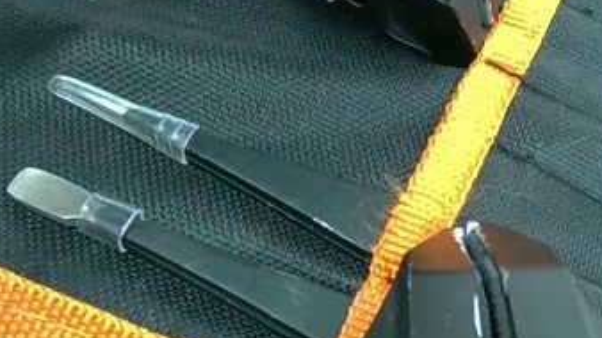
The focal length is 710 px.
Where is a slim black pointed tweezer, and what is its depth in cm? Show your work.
Location: (305, 312)
Opposite edges: (14, 178), (339, 328)
Size in the image = sqrt((339 - 14)**2 + (328 - 178)**2) = 358 px
Physical size ~ 5.2 cm
Depth = focal length * physical size / size in the image = 710 * 5.2 / 358 = 10.3 cm
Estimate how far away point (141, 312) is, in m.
0.10
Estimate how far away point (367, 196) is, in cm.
10.8
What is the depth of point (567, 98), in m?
0.12
